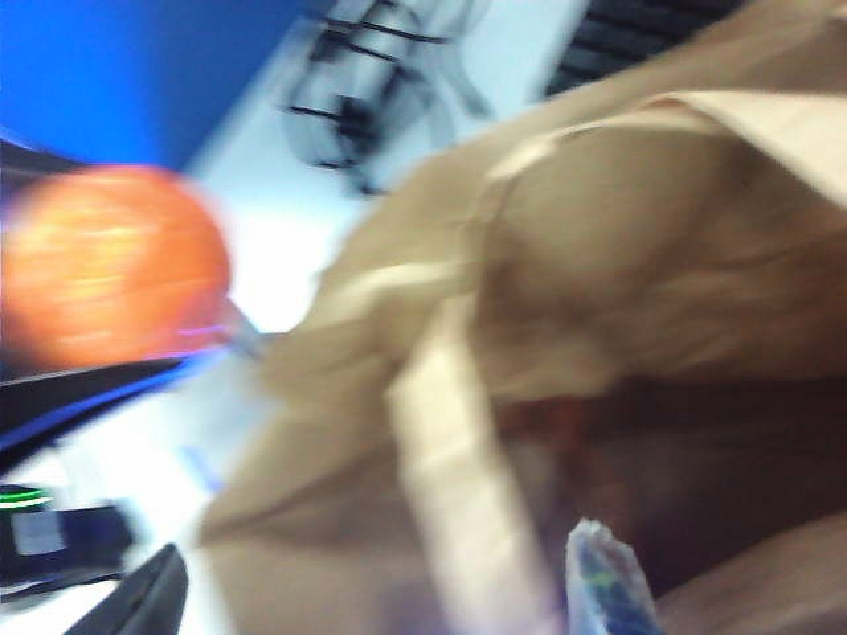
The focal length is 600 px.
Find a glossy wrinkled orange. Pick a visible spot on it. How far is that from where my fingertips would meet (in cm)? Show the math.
Where the fingertips would meet: at (374, 549), depth ≈ 9.6 cm
Glossy wrinkled orange: at (115, 263), depth ≈ 18.2 cm
Ahead = object depth − fingertip depth = 18.2 − 9.6 = 8.6 cm
Right of the fingertips ≈ -8.6 cm
Down from the fingertips ≈ -5.3 cm
Distance = √(ahead² + right² + down²) = √(8.6² + (-8.6)² + (-5.3)²) = 13.3 cm
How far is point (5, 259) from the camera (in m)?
0.176
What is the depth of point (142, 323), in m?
0.186
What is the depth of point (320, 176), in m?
0.532
